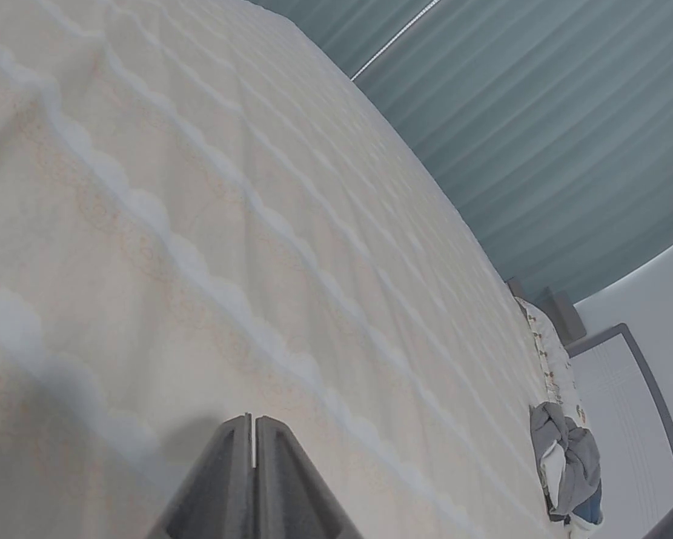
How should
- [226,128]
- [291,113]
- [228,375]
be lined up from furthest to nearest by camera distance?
[291,113] → [226,128] → [228,375]

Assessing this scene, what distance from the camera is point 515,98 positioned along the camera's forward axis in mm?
1261

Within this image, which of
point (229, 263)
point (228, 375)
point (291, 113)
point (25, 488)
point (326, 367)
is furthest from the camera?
point (291, 113)

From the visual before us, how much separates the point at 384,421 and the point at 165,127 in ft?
0.767

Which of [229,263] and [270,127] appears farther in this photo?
[270,127]

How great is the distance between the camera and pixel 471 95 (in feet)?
4.241

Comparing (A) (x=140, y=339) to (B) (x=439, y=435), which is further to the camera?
(B) (x=439, y=435)

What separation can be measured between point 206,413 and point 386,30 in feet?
5.156

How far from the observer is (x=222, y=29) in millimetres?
349

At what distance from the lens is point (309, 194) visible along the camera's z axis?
0.264 metres

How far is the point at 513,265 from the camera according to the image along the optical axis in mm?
1733

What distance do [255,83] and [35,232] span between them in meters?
0.306

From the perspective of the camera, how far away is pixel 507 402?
0.482m

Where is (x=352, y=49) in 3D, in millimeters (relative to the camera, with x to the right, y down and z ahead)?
(121, -982, 1262)

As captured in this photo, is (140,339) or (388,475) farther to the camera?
(388,475)

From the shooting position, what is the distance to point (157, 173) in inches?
5.53

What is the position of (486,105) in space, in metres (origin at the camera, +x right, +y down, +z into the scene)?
(0.704, -0.712, 1.305)

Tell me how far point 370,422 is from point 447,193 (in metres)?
1.554

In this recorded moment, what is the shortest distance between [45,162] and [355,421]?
0.677 ft

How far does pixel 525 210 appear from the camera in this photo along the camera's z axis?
1.538 meters

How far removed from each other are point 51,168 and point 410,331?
0.946 ft

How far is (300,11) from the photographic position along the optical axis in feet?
3.906

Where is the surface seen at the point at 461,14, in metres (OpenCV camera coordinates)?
(0.595, -1.051, 1.110)
